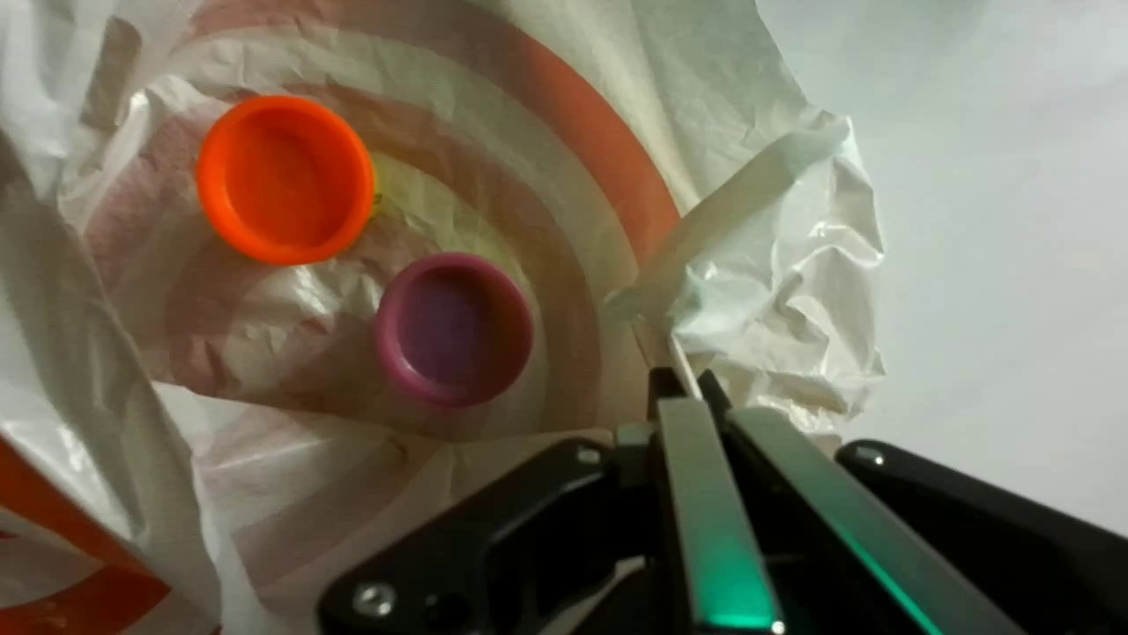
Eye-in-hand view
### The round table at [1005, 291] or the orange-lidded yellow tub at [285, 182], farther from camera?
The round table

### Does the purple-lidded tub at [454, 331] measure less than 4 inches from side to side?
Yes

### Tell me the distance from the viewpoint to the purple-lidded tub at [454, 331].
8.6 inches

